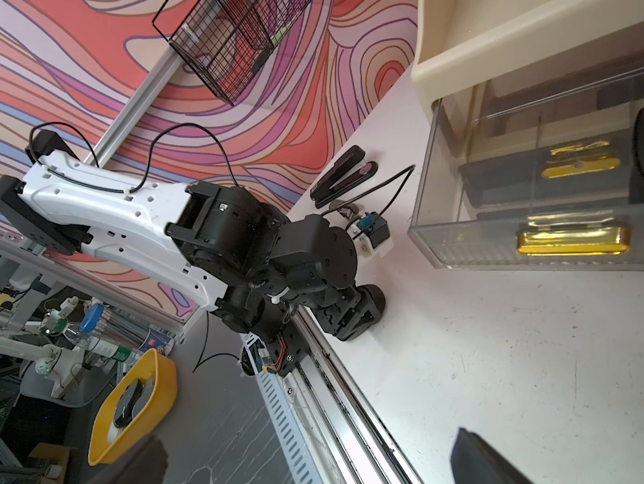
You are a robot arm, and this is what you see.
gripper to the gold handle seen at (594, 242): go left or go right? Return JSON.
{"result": "right"}

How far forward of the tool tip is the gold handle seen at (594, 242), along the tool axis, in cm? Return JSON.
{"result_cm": 11.2}

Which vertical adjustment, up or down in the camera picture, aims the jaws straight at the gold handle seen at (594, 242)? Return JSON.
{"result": "up"}

